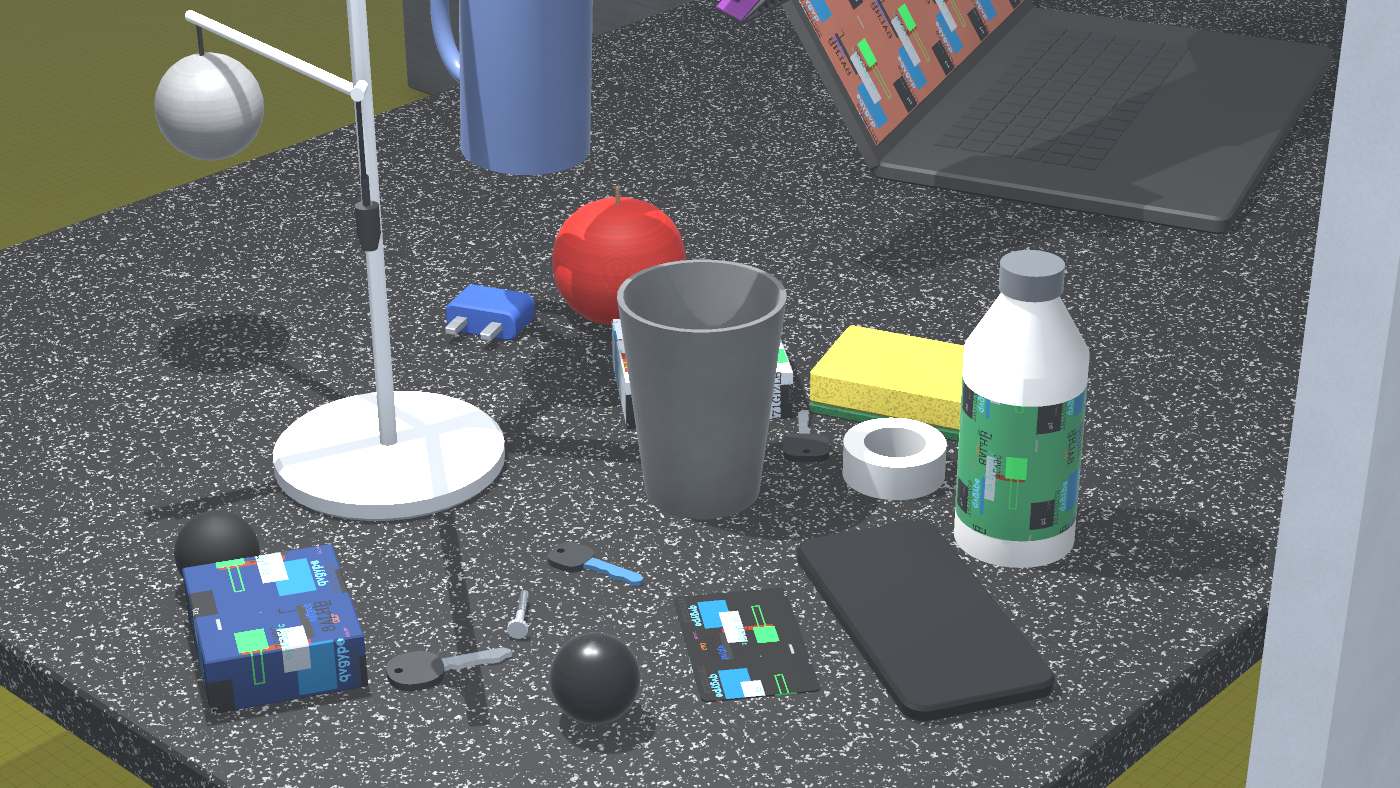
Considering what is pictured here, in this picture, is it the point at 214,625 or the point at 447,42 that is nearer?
the point at 214,625

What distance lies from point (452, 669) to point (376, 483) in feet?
0.504

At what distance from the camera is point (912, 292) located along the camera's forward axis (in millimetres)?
1419

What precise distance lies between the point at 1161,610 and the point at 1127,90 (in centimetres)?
66.4

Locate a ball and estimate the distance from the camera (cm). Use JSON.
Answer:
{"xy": [209, 106], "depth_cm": 122.3}

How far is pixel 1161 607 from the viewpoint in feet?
3.650

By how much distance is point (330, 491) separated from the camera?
3.882 ft

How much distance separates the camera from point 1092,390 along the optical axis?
1.306 meters

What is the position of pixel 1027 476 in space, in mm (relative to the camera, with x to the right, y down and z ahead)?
(155, 39, 1120)

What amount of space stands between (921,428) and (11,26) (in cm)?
294.0

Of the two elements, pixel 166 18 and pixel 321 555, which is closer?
pixel 321 555

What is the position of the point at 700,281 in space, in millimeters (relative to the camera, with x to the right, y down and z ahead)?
(0, -57, 1197)

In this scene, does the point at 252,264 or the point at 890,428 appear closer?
the point at 890,428

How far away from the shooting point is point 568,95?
1.194m

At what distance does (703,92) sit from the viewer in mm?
1720

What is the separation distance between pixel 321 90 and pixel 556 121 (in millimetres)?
2440

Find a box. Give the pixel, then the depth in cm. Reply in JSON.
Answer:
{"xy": [274, 628], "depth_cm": 104.9}

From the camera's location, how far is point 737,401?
1150mm

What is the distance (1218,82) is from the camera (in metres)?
1.700
